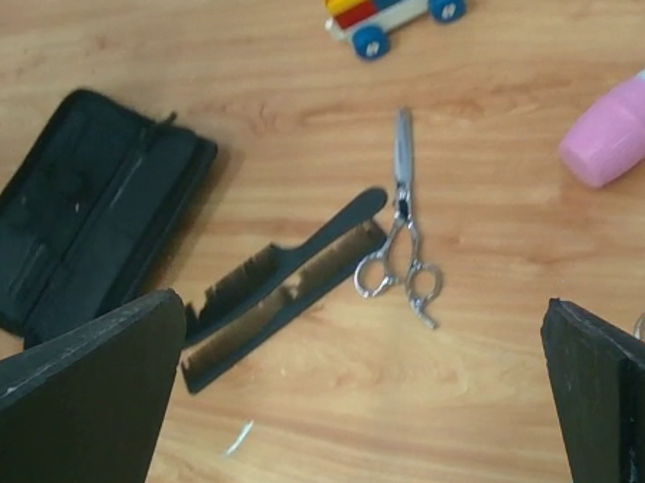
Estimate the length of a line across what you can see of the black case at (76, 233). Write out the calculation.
Physical size ≈ 21.9 cm
Edges: (9, 332), (154, 120)
Apparent size = √((154 - 9)² + (332 - 120)²) = 257 px
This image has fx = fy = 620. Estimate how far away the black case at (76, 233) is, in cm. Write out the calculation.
Depth = focal length × physical size / apparent size = 620 × 21.9 / 257 = 52.8 cm
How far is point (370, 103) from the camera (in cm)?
47.4
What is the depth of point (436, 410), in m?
0.377
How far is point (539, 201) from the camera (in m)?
0.398
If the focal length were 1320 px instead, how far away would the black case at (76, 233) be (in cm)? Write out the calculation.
Depth = focal length × physical size / apparent size = 1320 × 21.9 / 257 = 112.5 cm
